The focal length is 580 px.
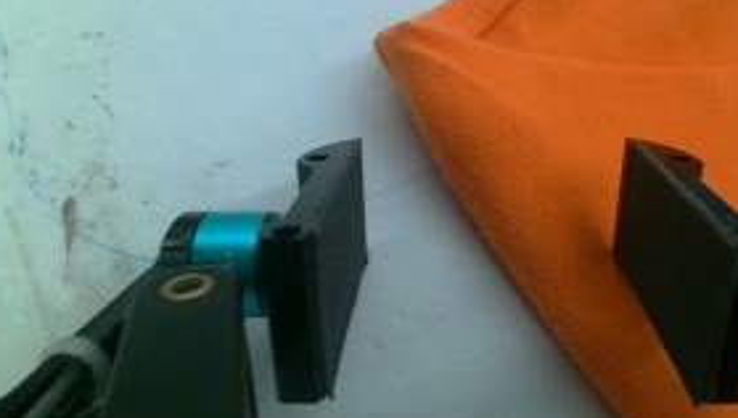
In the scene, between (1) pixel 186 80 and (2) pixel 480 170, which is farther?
(1) pixel 186 80

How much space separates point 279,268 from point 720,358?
0.182ft

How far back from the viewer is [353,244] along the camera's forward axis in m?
0.086

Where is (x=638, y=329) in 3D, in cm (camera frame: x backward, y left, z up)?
(-8.7, -4.2, -1.9)

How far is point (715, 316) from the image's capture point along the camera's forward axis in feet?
0.218

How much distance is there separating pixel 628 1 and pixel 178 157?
11.5 cm

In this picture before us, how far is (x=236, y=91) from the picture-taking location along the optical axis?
0.127 metres

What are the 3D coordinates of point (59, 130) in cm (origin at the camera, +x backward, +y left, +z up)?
(-12.1, 6.0, 1.6)

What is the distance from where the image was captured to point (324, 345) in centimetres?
7.4

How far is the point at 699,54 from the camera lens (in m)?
0.132

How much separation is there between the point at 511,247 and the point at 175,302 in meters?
0.054

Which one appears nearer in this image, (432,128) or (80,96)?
(432,128)

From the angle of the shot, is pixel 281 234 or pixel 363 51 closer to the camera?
pixel 281 234

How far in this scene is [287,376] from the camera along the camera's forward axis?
0.246 ft

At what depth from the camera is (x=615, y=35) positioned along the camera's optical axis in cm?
13.1

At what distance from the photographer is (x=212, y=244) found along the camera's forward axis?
7.8 cm

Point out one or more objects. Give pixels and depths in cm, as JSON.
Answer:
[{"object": "shirt", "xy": [699, 72], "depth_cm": 12.6}]
